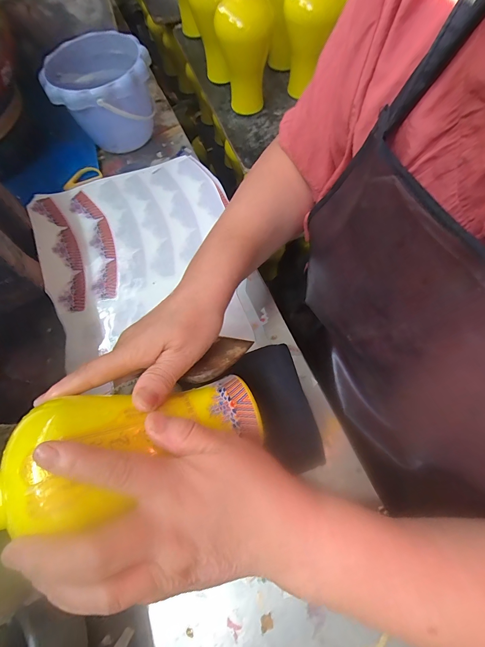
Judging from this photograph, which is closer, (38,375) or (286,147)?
(286,147)

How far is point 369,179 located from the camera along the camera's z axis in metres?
0.193

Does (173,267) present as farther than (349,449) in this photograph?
Yes

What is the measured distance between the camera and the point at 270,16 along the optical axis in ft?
1.735

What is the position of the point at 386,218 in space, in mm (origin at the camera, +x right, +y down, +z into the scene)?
(89, -65, 188)

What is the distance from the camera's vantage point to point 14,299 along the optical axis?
0.393m

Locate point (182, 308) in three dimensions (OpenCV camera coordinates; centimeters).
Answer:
(-4.7, -1.2, 24.1)

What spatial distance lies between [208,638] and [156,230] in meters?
0.466

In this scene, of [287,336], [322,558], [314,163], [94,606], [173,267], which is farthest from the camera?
[173,267]

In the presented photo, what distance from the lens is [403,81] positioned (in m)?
0.182

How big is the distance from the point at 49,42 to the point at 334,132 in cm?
69.4

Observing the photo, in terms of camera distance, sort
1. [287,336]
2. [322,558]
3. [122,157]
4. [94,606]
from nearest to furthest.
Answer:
[94,606], [322,558], [287,336], [122,157]

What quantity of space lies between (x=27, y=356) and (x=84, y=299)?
0.099 meters

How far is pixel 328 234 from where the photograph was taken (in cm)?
25.6

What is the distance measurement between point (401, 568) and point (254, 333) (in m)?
0.252

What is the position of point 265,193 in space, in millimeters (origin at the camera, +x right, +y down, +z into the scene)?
(23, -133, 310)

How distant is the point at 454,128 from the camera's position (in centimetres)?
16.8

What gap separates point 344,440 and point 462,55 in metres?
0.312

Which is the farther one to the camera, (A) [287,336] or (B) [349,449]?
(A) [287,336]

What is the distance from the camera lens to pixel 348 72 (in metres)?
0.210

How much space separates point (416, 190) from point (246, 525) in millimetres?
222

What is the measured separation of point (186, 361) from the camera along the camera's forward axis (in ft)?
0.768

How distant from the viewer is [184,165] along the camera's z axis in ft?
1.663
